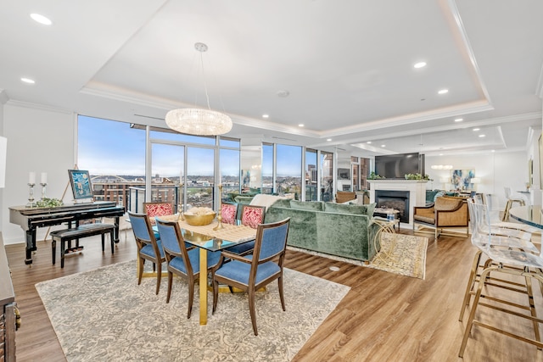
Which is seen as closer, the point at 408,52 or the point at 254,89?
the point at 408,52

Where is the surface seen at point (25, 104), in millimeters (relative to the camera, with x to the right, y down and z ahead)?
(-4551, -1415, 4352)

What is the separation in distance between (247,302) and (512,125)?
22.8ft

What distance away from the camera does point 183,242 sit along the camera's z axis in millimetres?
2133

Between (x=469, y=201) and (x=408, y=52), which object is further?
(x=408, y=52)

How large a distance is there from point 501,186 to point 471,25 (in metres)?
11.1

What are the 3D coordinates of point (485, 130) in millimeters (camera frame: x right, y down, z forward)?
(5919, -1383, 6488)

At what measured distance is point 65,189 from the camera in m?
4.62

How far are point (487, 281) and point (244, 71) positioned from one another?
4.14 m

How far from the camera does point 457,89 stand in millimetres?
3957

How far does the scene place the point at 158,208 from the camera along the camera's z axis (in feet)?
11.7

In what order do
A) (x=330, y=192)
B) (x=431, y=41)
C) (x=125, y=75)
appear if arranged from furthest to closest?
(x=330, y=192), (x=125, y=75), (x=431, y=41)

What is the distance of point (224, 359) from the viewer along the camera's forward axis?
67.0 inches

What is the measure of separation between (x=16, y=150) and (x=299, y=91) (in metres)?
5.30

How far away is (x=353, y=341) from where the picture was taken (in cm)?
191

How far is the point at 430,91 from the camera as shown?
411 cm

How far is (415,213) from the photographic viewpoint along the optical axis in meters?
5.59

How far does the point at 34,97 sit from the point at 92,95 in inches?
44.9

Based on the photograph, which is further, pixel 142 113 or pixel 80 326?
pixel 142 113

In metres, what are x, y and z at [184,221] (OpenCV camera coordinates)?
(-1.14, 0.54, 3.09)

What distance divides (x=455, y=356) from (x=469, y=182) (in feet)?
36.8

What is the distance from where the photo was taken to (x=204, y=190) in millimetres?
7074

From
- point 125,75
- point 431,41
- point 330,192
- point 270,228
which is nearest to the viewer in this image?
point 270,228
